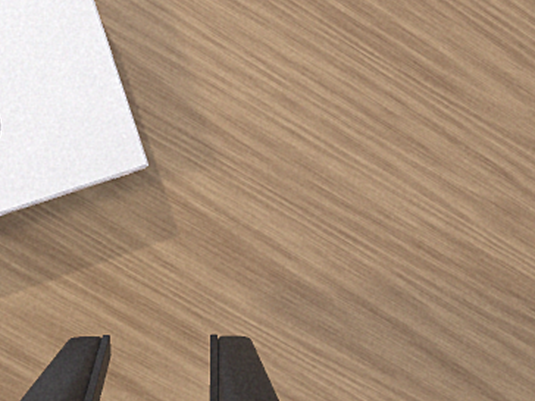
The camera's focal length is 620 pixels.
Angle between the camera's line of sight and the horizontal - 75°
